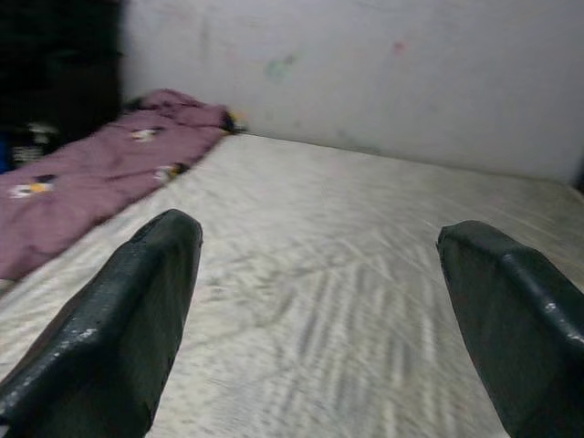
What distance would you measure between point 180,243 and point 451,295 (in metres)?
0.072

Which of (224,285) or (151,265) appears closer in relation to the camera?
(151,265)

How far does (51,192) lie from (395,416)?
91.1 centimetres

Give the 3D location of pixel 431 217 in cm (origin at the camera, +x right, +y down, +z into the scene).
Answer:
(38.8, 0.8, 103.2)

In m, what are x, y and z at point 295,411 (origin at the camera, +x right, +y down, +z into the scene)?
(0.005, 0.269, 0.505)

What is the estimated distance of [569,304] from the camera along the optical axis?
63 mm

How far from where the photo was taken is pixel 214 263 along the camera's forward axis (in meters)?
0.775

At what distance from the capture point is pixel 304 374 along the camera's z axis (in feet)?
1.829

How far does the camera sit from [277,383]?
1.777 feet

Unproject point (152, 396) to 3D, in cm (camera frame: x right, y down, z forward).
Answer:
(-2.8, 3.6, 7.4)

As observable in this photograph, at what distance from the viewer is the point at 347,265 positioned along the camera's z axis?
0.808 meters

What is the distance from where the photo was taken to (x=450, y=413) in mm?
522

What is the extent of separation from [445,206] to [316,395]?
2.505 ft

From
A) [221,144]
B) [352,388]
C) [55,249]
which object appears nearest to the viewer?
[352,388]

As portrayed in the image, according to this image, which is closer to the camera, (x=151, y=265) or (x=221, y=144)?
(x=151, y=265)

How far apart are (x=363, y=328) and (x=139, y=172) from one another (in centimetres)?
77.2

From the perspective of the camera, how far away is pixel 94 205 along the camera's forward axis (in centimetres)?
89.7

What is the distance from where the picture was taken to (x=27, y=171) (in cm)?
105.9

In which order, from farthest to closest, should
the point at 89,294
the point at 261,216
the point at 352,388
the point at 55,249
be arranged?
the point at 261,216 → the point at 55,249 → the point at 352,388 → the point at 89,294

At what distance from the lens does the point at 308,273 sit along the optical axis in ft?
2.531

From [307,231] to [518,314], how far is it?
847mm

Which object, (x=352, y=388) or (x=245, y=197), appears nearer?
(x=352, y=388)

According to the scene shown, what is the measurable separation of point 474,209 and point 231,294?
0.782 meters
